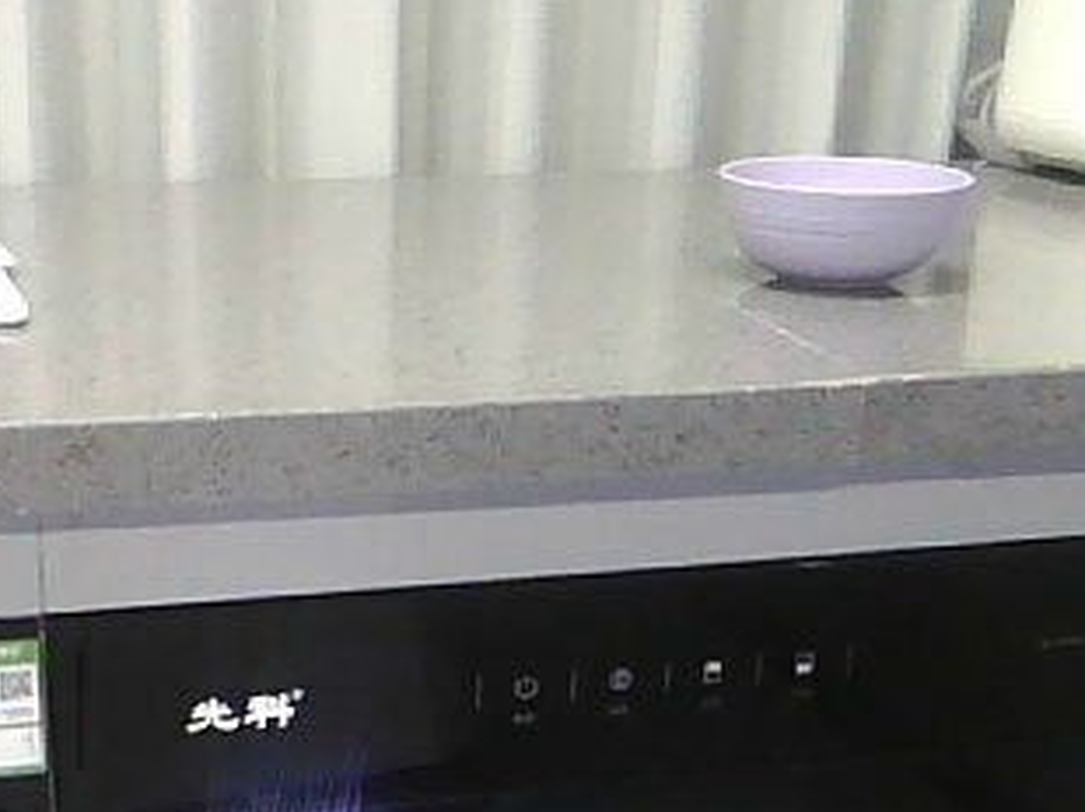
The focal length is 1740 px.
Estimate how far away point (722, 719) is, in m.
0.86
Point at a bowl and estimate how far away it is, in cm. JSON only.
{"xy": [834, 222], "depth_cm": 91.4}
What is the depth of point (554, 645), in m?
0.82
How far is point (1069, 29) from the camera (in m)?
1.29
